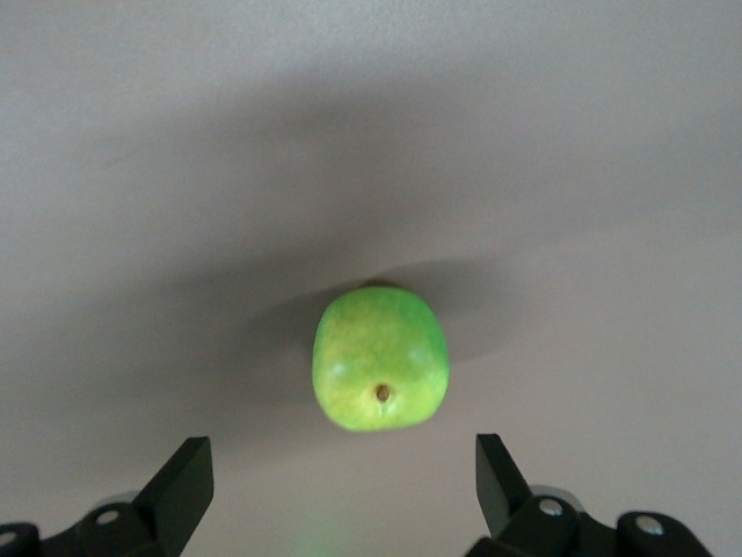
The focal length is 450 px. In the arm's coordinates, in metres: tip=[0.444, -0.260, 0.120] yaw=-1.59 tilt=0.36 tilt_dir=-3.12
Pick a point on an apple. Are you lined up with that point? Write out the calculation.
Apple: at (379, 360)
Where the gripper would land: (349, 313)
Error right in the image ≈ 0.015 m
Error up in the image ≈ -0.015 m
Image right, in the arm's axes = (cos(yaw), sin(yaw)) = (cos(-1.59), sin(-1.59)) = (-0.019, -1.000)
Image up, in the arm's axes = (-sin(yaw), cos(yaw)) = (1.000, -0.019)
Move = error right × image right + error up × image up = 0.015 × (-0.019, -1.000) + (-0.015) × (1.000, -0.019) = (-0.015, -0.015) m
Target = tip + move = (0.444, -0.260) + (-0.015, -0.015) = (0.429, -0.275) m
Distance to move = √((-0.015)² + (-0.015)²) = 0.021 m
Lined up (within 0.02 m)? 0.021 ≥ 0.02, so no
